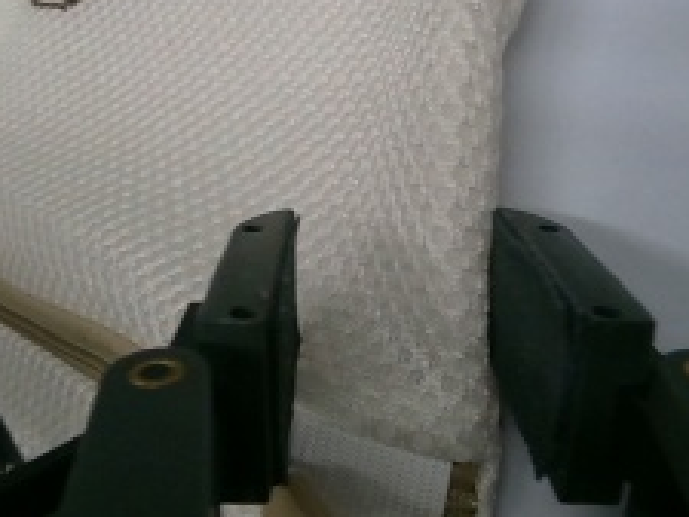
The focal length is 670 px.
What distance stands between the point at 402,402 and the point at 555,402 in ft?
0.095

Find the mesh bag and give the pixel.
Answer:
[301,71]

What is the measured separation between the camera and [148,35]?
19.2 cm

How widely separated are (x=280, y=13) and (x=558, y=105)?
73 mm

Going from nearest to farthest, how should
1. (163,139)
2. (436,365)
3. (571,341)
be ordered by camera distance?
(571,341), (436,365), (163,139)

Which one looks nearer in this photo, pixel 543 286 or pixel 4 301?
pixel 543 286

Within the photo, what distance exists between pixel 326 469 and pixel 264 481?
0.094ft

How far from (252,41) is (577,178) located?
0.286ft

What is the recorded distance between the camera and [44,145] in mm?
202

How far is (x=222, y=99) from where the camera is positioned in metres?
0.167

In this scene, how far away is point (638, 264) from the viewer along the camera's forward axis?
11.3cm

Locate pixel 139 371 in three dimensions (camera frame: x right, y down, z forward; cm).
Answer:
(-2.1, 1.2, 6.9)

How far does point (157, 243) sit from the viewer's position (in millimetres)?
169

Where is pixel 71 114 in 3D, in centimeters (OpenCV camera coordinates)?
(-8.3, -4.4, 20.0)

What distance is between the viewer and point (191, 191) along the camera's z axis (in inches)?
6.60

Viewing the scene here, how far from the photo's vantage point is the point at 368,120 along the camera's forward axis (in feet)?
0.413

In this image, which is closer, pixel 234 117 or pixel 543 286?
pixel 543 286

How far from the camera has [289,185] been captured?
0.137 metres
